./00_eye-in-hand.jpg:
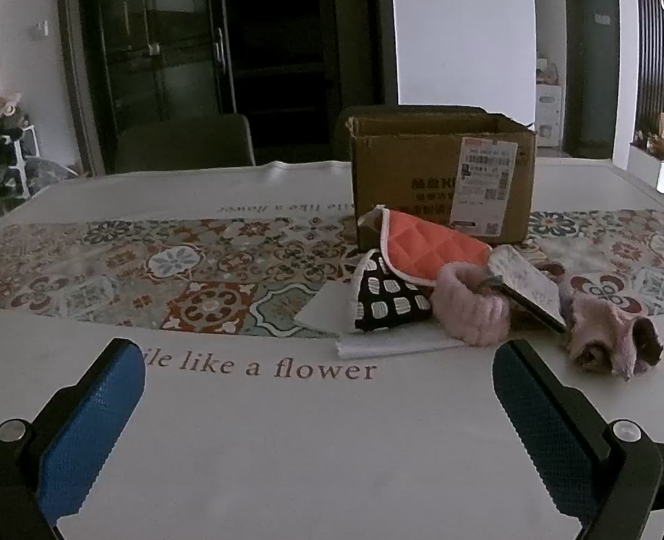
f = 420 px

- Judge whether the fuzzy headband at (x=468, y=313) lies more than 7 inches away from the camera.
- Yes.
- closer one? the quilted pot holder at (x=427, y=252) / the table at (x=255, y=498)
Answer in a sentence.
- The table is the nearer one.
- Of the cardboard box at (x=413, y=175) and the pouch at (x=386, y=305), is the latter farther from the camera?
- No.
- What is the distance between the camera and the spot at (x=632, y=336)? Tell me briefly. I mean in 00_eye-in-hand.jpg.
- Close to 12.1 inches.
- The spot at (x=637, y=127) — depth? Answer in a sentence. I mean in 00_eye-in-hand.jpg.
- The depth is 86.7 inches.
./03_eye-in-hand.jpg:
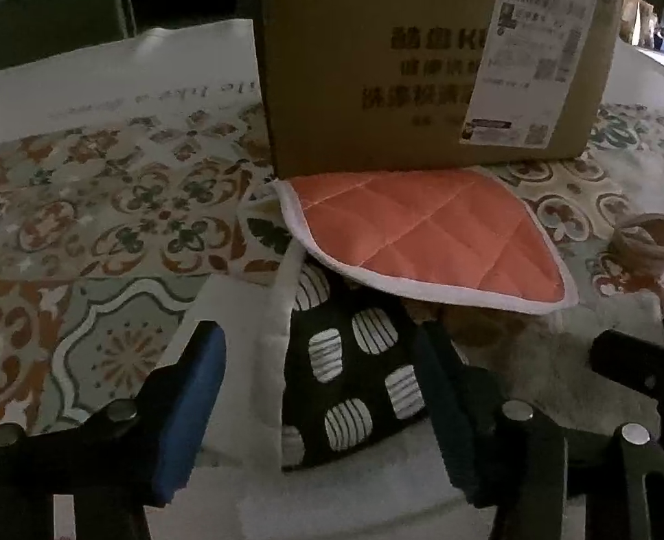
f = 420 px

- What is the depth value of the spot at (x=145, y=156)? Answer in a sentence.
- It's roughly 11.5 inches from the lens.
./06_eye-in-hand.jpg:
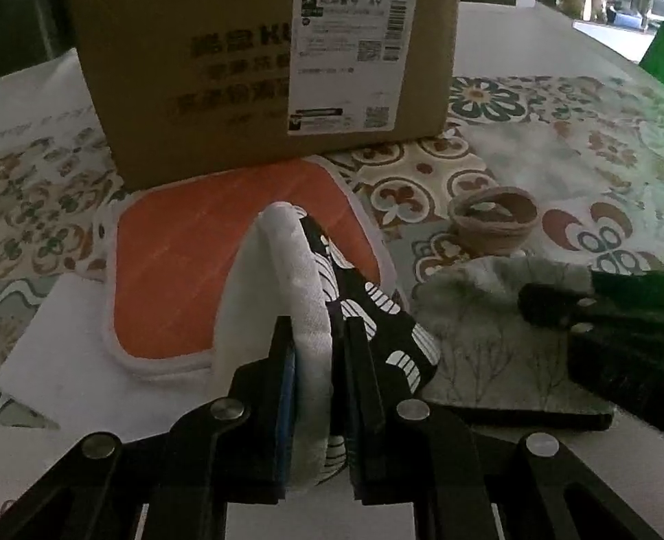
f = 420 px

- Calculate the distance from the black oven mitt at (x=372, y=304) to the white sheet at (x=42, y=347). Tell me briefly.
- approx 6.7 inches
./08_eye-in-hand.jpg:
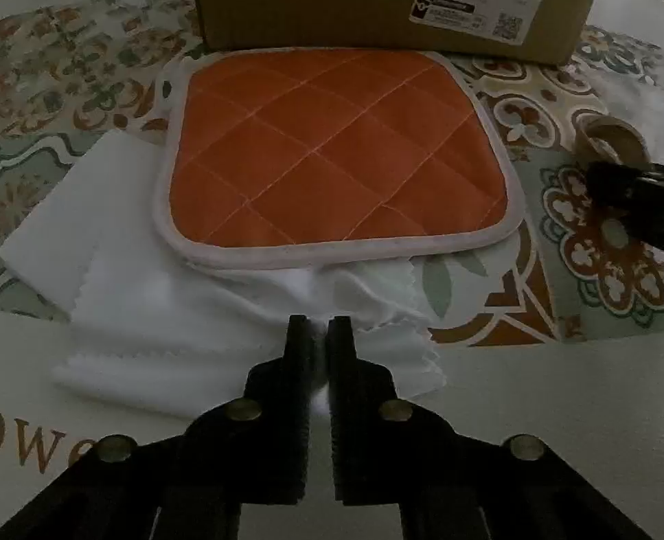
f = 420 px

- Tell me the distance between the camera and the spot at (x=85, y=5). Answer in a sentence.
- It's about 10.5 inches away.
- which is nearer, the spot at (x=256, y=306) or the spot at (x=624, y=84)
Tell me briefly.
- The spot at (x=256, y=306), by the look of it.
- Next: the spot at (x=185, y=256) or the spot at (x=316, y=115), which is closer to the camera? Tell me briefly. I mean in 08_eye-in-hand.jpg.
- Closer: the spot at (x=185, y=256)
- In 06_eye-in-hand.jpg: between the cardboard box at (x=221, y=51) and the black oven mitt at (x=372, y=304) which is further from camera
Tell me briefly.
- The cardboard box, by depth.
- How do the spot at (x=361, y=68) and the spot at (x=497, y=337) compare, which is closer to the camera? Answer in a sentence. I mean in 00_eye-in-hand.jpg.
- The closer one is the spot at (x=497, y=337).
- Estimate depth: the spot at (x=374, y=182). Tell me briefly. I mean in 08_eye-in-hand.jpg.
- Approximately 6.3 inches.
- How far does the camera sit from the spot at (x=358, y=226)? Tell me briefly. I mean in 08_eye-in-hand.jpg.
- 5.9 inches from the camera.
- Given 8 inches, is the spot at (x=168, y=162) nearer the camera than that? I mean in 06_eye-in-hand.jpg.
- No.
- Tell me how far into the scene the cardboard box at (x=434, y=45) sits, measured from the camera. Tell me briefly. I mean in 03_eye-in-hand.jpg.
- Somewhere near 7.8 inches.
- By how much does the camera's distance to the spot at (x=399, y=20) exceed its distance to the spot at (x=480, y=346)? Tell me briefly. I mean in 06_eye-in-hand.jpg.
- 1.6 inches.
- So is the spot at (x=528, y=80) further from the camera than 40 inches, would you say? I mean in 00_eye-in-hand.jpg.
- Yes.
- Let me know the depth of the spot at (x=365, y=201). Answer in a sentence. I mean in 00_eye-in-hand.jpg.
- I'd say 20.2 inches.
